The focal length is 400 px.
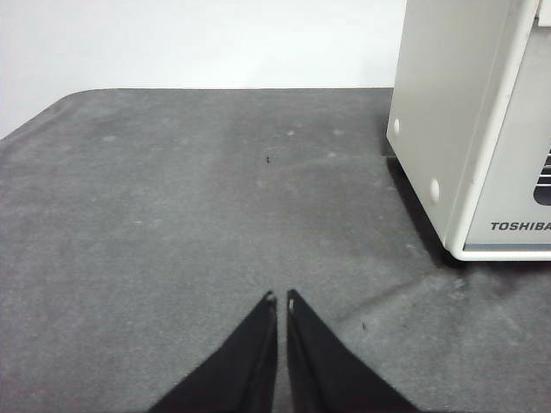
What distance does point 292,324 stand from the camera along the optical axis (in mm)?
97

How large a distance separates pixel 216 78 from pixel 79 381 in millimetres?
567

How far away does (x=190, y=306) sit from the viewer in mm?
277

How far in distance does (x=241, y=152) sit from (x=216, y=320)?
261 mm

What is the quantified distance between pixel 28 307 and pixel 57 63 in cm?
55.1

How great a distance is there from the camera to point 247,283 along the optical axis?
0.967 feet

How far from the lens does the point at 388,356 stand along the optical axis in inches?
9.41

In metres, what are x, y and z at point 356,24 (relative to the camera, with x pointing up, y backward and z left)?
(0.295, -0.642, -0.131)

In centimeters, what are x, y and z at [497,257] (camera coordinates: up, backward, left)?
(-3.5, -26.9, -15.1)

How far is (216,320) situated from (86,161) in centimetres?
29.9

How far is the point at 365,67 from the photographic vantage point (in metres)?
0.680

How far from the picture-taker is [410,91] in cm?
35.3

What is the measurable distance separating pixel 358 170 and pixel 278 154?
9.9 centimetres

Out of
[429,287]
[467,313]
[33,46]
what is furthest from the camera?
[33,46]

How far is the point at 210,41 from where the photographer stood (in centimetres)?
66.3

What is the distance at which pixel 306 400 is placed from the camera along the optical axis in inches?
3.32

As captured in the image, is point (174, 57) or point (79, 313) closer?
point (79, 313)

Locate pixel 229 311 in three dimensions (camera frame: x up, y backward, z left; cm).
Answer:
(-7.2, -27.2, 3.2)

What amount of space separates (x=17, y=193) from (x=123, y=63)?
35.9 cm

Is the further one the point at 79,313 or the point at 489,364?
the point at 79,313

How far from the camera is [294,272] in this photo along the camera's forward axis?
0.303 m

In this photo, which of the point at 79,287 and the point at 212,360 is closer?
the point at 212,360

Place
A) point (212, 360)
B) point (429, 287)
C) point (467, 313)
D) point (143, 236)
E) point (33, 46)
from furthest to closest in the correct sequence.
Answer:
point (33, 46) > point (143, 236) > point (429, 287) > point (467, 313) > point (212, 360)
